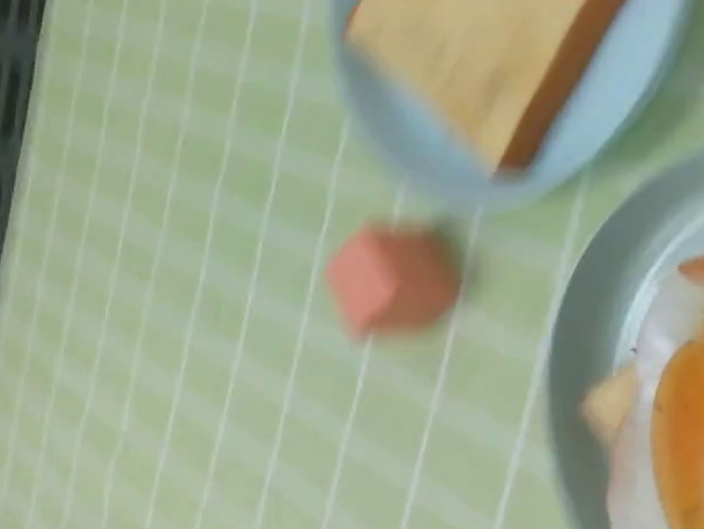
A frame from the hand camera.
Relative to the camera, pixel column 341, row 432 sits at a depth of nineteen inches.
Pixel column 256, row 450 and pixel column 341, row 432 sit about three inches from each other.
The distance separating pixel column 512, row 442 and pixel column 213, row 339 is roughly nine inches.
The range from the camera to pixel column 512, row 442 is sixteen inches.
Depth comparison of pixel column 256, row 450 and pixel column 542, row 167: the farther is pixel column 256, row 450.
